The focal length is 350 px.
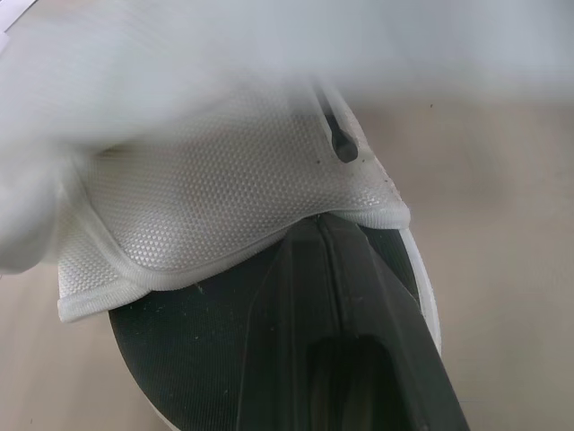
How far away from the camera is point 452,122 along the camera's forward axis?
12.4 centimetres

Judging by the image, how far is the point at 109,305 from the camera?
0.352ft

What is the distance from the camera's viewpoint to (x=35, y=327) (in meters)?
0.162

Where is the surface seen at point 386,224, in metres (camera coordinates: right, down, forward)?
(0.027, 0.003, 0.096)

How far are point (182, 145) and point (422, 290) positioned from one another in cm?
7.9

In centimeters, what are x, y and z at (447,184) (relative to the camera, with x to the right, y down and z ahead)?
(5.0, -1.0, 11.0)

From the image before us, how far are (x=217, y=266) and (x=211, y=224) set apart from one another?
0.48 inches

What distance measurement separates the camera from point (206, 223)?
0.100 metres

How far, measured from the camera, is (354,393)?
56 millimetres

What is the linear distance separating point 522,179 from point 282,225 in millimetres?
76

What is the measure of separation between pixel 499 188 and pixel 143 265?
0.362 ft

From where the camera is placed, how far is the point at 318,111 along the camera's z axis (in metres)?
0.096

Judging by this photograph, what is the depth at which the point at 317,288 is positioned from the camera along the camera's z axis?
0.062 meters

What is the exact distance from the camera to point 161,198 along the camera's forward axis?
0.105 meters

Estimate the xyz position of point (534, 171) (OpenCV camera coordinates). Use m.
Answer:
(0.076, -0.014, 0.108)

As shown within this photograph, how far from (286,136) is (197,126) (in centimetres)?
2.7

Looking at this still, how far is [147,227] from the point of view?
106mm

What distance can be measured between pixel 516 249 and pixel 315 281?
71mm
